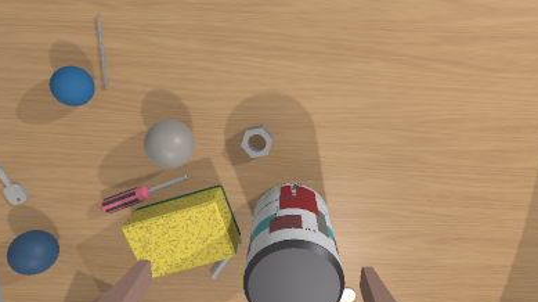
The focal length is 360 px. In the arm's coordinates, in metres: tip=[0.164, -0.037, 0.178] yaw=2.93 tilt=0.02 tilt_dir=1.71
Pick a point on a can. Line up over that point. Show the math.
Can: at (292, 258)
Spot straight below the gripper: (270, 145)
Error right in the picture ≈ 0.020 m
Error up in the picture ≈ -0.048 m
Picture right, in the arm's axes = (cos(yaw), sin(yaw)) = (cos(2.93), sin(2.93)) = (-0.978, 0.210)
Picture up, in the arm's axes = (-sin(yaw), cos(yaw)) = (-0.210, -0.978)
Move = error right × picture right + error up × picture up = 0.020 × (-0.978, 0.210) + (-0.048) × (-0.210, -0.978) = (-0.009, 0.051) m
Target = tip + move = (0.164, -0.037) + (-0.009, 0.051) = (0.155, 0.014) m
Length of the move = √((-0.009)² + 0.051²) = 0.052 m
Lined up already (within 0.02 m)? 0.052 ≥ 0.02, so no
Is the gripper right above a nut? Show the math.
Nut: at (251, 147)
Spot straight below the gripper: (270, 145)
Error right in the picture ≈ -0.017 m
Error up in the picture ≈ 0.000 m
Picture right, in the arm's axes = (cos(yaw), sin(yaw)) = (cos(2.93), sin(2.93)) = (-0.978, 0.210)
Picture up, in the arm's axes = (-sin(yaw), cos(yaw)) = (-0.210, -0.978)
Move = error right × picture right + error up × picture up = -0.017 × (-0.978, 0.210) + 0.000 × (-0.210, -0.978) = (0.017, -0.004) m
Target = tip + move = (0.164, -0.037) + (0.017, -0.004) = (0.181, -0.041) m
Length of the move = √(0.017² + (-0.004)²) = 0.017 m
Lined up (within 0.02 m)? 0.017 < 0.02, so yes
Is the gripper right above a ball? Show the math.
Ball: at (169, 143)
Spot straight below the gripper: (270, 145)
Error right in the picture ≈ -0.082 m
Error up in the picture ≈ 0.012 m
Picture right, in the arm's axes = (cos(yaw), sin(yaw)) = (cos(2.93), sin(2.93)) = (-0.978, 0.210)
Picture up, in the arm's axes = (-sin(yaw), cos(yaw)) = (-0.210, -0.978)
Move = error right × picture right + error up × picture up = -0.082 × (-0.978, 0.210) + 0.012 × (-0.210, -0.978) = (0.078, -0.029) m
Target = tip + move = (0.164, -0.037) + (0.078, -0.029) = (0.242, -0.066) m
Length of the move = √(0.078² + (-0.029)²) = 0.083 m
Lined up (within 0.02 m)? 0.083 ≥ 0.02, so no
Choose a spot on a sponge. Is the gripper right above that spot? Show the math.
Sponge: at (184, 232)
Spot straight below the gripper: (270, 145)
Error right in the picture ≈ -0.075 m
Error up in the picture ≈ -0.071 m
Picture right, in the arm's axes = (cos(yaw), sin(yaw)) = (cos(2.93), sin(2.93)) = (-0.978, 0.210)
Picture up, in the arm's axes = (-sin(yaw), cos(yaw)) = (-0.210, -0.978)
Move = error right × picture right + error up × picture up = -0.075 × (-0.978, 0.210) + (-0.071) × (-0.210, -0.978) = (0.088, 0.054) m
Target = tip + move = (0.164, -0.037) + (0.088, 0.054) = (0.252, 0.017) m
Length of the move = √(0.088² + 0.054²) = 0.103 m
Lined up (within 0.02 m)? 0.103 ≥ 0.02, so no
